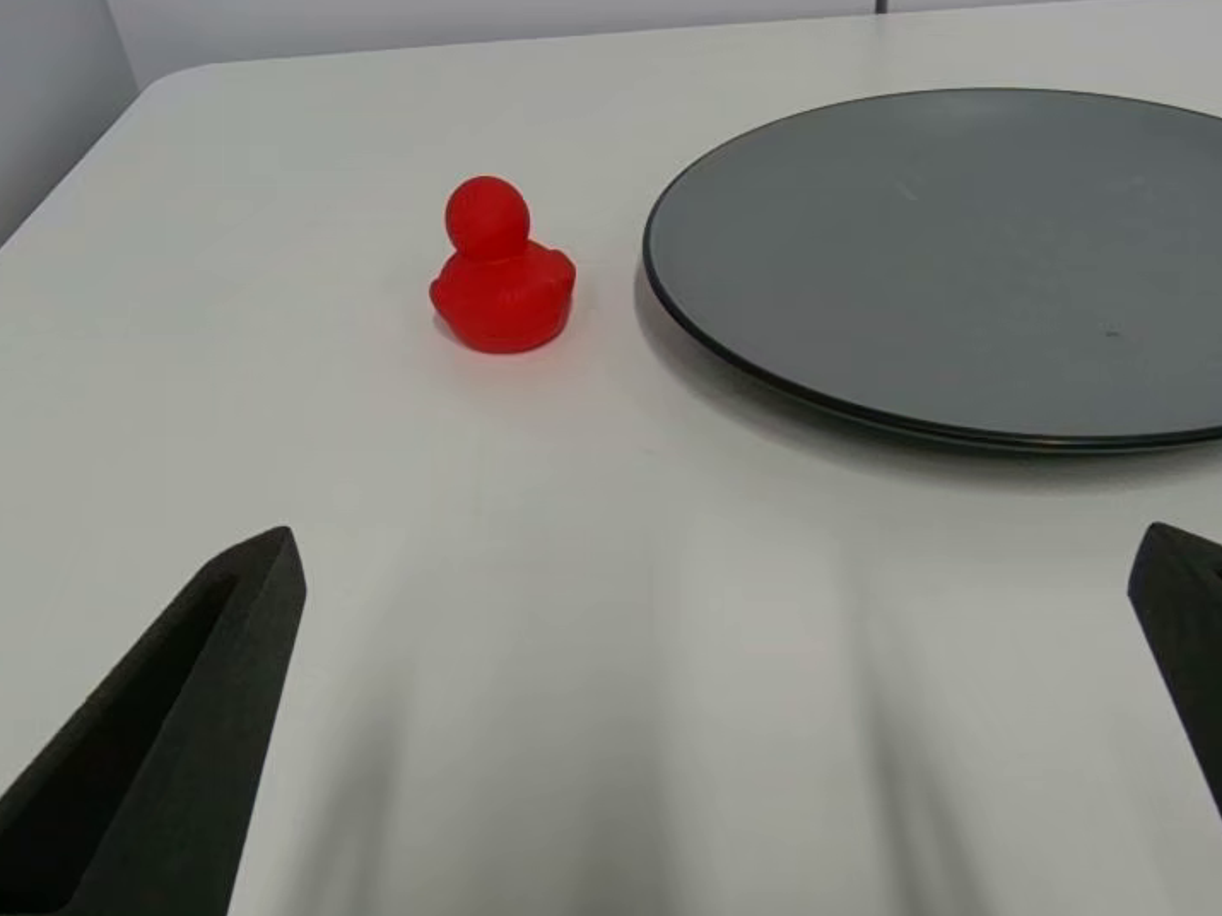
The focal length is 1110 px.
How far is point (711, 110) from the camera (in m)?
0.484
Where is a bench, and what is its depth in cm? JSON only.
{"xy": [52, 493], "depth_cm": 30.8}
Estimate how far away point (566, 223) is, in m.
0.411
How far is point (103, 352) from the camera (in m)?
0.365
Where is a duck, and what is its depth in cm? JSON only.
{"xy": [501, 274], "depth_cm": 33.4}
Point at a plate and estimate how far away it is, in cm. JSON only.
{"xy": [1041, 262], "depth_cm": 34.8}
